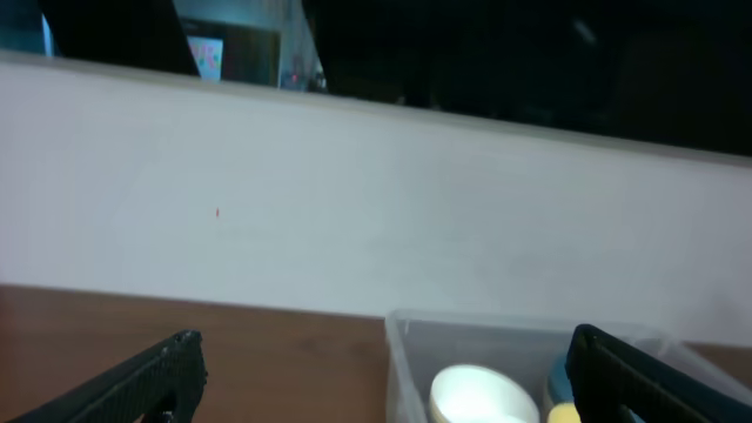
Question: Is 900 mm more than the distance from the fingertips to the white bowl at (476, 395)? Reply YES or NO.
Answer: YES

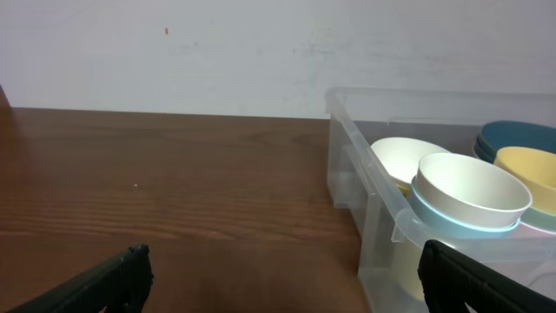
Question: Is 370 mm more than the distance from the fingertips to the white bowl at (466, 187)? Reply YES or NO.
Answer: YES

